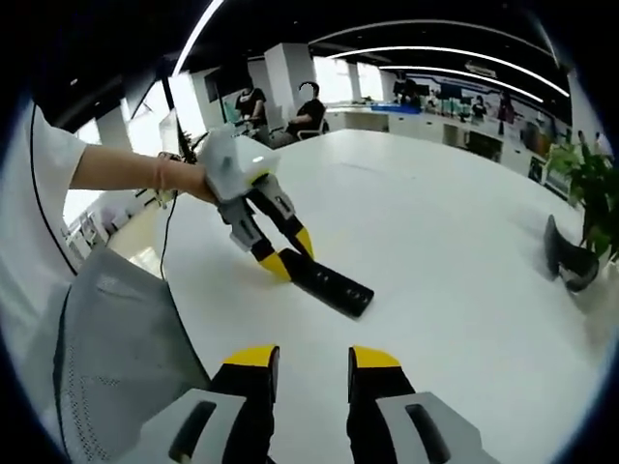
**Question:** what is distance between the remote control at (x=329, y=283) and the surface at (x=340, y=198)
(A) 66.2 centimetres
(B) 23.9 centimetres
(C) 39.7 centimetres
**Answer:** (B) 23.9 centimetres

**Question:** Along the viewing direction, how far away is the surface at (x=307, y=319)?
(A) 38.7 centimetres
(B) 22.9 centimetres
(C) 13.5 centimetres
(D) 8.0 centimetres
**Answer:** (B) 22.9 centimetres

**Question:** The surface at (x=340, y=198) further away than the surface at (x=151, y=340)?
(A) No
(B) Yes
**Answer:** (B) Yes

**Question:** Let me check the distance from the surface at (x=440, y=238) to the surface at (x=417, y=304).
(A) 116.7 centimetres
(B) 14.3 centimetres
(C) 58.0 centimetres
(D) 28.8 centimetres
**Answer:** (B) 14.3 centimetres

